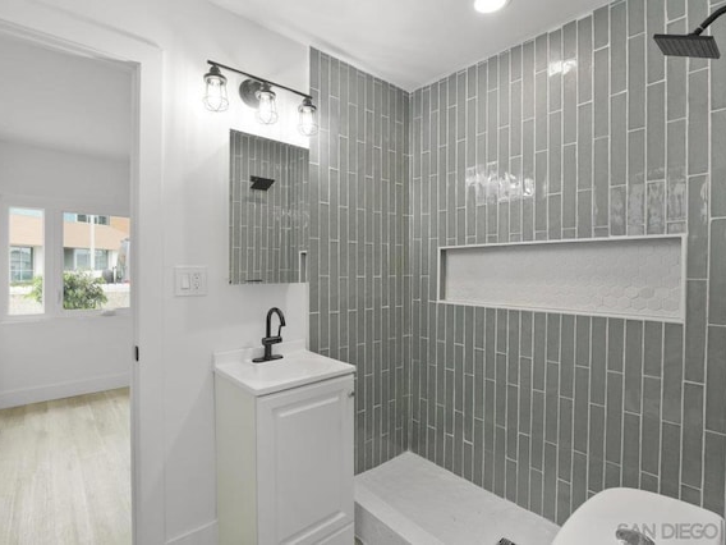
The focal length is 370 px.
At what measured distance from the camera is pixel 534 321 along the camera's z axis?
6.30 ft

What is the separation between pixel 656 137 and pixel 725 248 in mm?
515

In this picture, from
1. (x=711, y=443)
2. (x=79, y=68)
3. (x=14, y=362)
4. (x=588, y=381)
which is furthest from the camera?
(x=14, y=362)

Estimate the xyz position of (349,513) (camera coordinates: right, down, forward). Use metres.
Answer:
(-0.06, 1.11, 1.72)

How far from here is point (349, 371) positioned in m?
1.72

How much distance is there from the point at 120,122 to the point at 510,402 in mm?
3580

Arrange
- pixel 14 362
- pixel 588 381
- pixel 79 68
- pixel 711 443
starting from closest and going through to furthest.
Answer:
pixel 711 443 < pixel 588 381 < pixel 79 68 < pixel 14 362

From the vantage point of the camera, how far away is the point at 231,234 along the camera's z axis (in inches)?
69.6

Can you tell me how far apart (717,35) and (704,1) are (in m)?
0.16

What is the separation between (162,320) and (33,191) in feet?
10.8

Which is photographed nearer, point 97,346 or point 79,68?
point 79,68

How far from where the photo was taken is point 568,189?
1.80m

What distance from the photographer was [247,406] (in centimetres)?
148

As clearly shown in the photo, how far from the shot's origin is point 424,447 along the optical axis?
245 cm

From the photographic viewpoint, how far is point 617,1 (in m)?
1.64

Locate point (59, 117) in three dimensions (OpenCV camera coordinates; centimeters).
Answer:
(-244, -125, 298)

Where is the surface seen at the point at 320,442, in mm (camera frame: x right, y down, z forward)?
(-183, 723, 1590)

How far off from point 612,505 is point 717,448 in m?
0.57

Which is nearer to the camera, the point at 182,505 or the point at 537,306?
the point at 182,505

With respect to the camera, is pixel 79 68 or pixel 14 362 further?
pixel 14 362

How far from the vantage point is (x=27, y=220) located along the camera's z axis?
3.67 metres

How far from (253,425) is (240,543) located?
0.54m

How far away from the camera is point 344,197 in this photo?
86.5 inches
